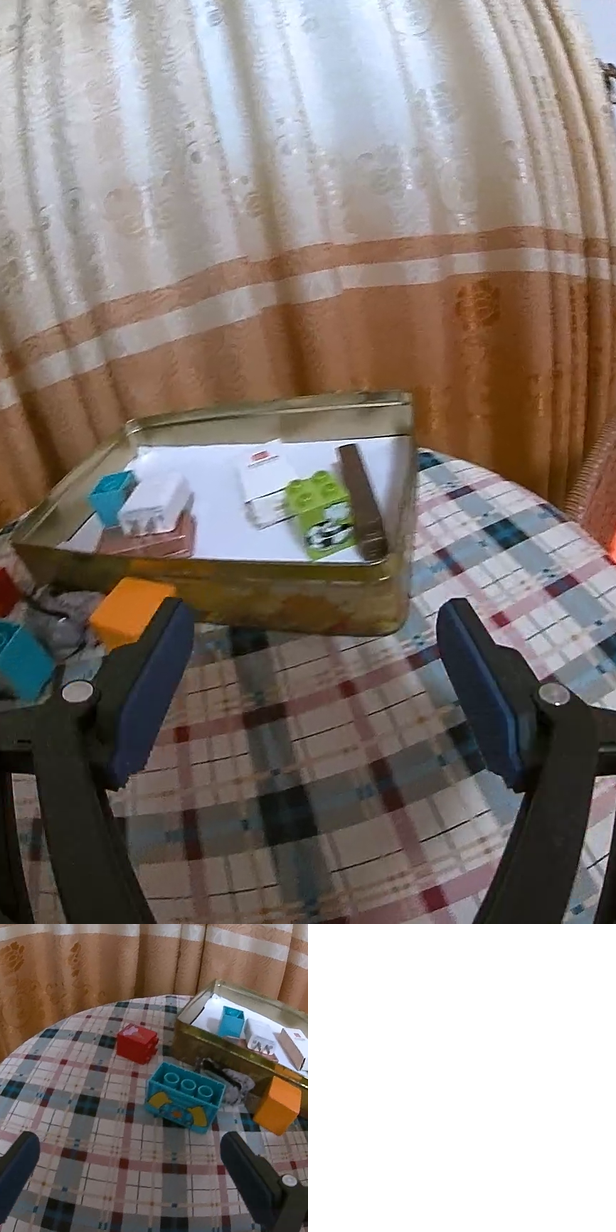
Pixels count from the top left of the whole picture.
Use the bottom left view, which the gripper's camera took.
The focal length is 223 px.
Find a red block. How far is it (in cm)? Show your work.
Pixel: (137, 1044)
Opposite edges: (129, 1060), (144, 1025)
Size in pixels = √((144 − 129)² + (1060 − 1025)²) = 38 px
True size ≈ 4.6 cm
Depth = focal length × true size / size in pixels = 223 × 4.6 / 38 = 27.0 cm
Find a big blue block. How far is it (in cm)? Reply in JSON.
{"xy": [185, 1096], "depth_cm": 17.6}
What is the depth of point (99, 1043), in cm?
28.7
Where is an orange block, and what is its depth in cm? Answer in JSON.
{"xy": [278, 1106], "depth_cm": 17.6}
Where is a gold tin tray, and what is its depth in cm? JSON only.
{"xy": [212, 1042], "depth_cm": 23.3}
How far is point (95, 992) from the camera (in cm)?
55.2
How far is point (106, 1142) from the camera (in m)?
0.184
